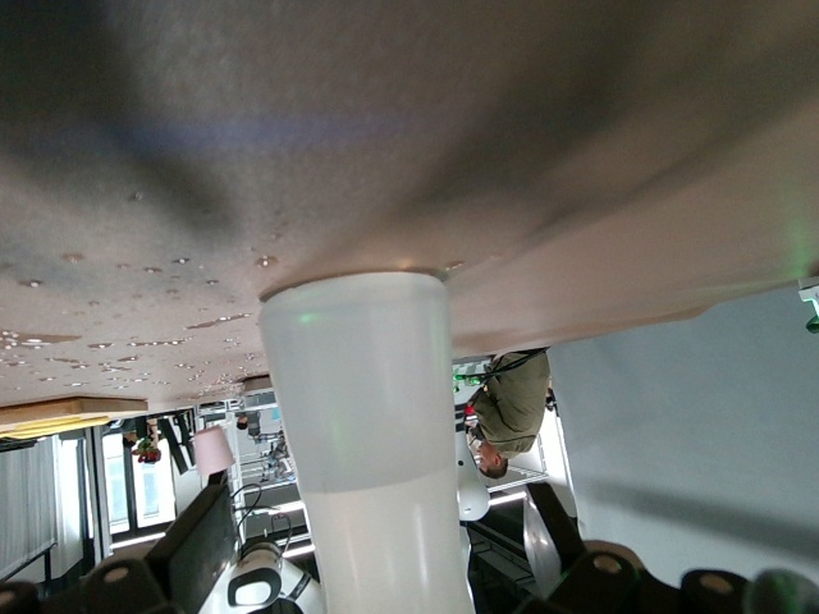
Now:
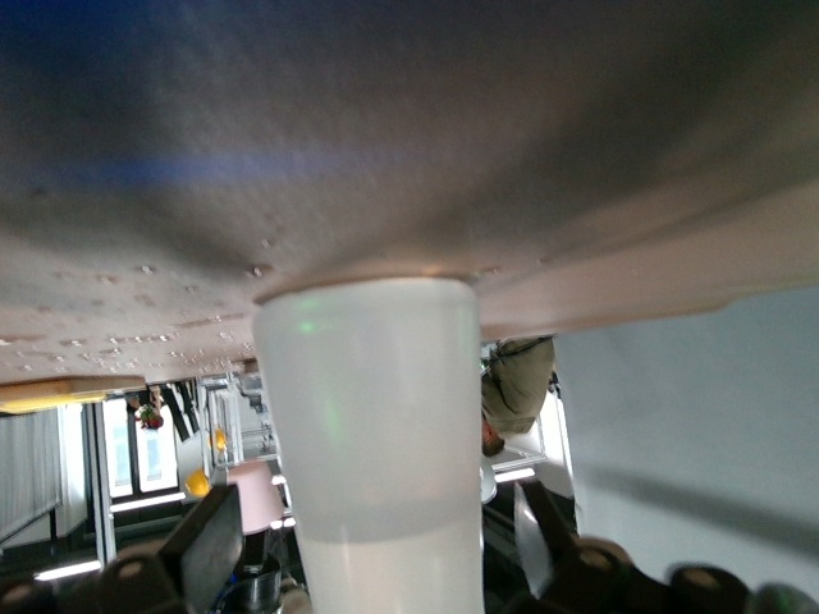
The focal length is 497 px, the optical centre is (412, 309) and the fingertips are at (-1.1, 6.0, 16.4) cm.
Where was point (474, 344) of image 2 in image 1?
[445, 335]
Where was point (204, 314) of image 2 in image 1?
[215, 312]
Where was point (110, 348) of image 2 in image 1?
[127, 357]
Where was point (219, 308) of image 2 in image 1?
[230, 305]
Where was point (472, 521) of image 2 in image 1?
[448, 477]
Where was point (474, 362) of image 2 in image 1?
[446, 352]
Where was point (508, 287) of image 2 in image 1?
[476, 284]
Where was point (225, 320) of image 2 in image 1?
[234, 320]
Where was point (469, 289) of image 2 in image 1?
[438, 282]
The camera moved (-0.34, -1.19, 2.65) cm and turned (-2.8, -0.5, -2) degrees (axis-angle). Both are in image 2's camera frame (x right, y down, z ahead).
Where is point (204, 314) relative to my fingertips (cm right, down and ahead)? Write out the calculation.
Same point in image 1: (215, 312)
Lens distortion: small
Without the rotation = (215, 312) rotated by (2.8, 0.5, 2) degrees = (220, 281)
Shift in y = 281 − 314 = -33 px
Pixels from centre = 281 − 309 = -28 px
Depth = (focal length × move down − pixels from centre × move ahead) ÷ shift = (497 × (-1.19) − (-28) × 2.65) ÷ (-33) = (-591.43 − (-74.2)) ÷ (-33) = -517.23 ÷ (-33) = 15.7 cm
Right of the camera = (x − centre x) × depth ÷ focal length = (204 − 412) × 15.7 ÷ 497 = -6.6 cm
Down from the camera = (y − centre y) × depth ÷ focal length = (314 − 309) × 15.7 ÷ 497 = 0.2 cm
Offset = (right, down, depth) − fingertips = (-6.6, 0.2, 15.7) − (-1.1, 6.0, 16.4) = (-5.5, -5.8, -0.7) cm
Would closing now pinch that exact spot? no
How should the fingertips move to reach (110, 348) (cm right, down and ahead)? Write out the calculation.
Same point in image 1: (127, 357)
Lens distortion: small
Without the rotation = (127, 357) rotated by (2.8, 0.5, 2) degrees = (133, 323)
Shift in y = 323 − 348 = -25 px
Pixels from centre = 323 − 309 = 14 px
Depth = (focal length × move down − pixels from centre × move ahead) ÷ shift = (497 × (-1.19) − 14 × 2.65) ÷ (-25) = (-591.43 − 37.1) ÷ (-25) = -628.53 ÷ (-25) = 25.1 cm
Right of the camera ≈ -15.4 cm
Down from the camera ≈ 2.0 cm
Offset = (right, down, depth) − fingertips = (-15.4, 2.0, 25.1) − (-1.1, 6.0, 16.4) = (-14.3, -4.0, 8.7) cm
Would closing now pinch that exact spot? no
